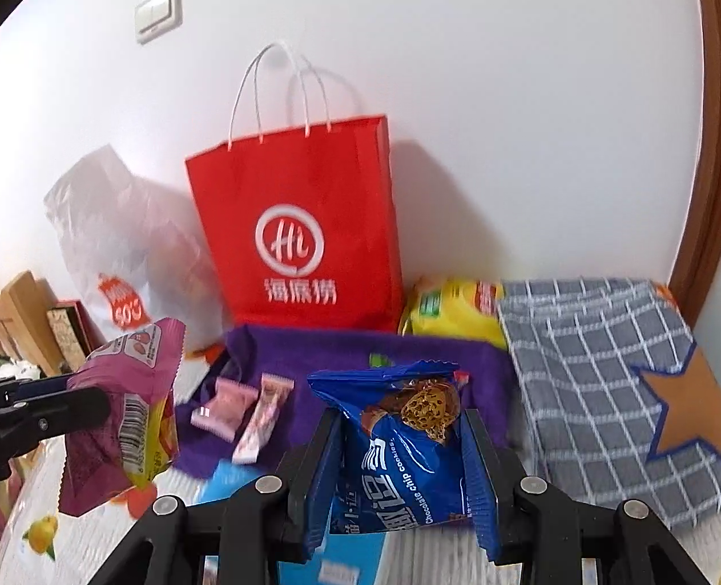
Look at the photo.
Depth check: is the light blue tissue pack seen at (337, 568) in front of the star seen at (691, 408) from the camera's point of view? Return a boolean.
True
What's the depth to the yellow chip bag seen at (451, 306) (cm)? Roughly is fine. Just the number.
43
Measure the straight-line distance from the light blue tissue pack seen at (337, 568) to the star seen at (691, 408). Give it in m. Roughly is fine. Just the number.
0.38
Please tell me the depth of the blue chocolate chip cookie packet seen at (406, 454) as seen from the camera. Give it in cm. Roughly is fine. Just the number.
10
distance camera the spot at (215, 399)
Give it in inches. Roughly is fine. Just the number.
14
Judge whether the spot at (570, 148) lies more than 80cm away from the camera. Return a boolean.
False
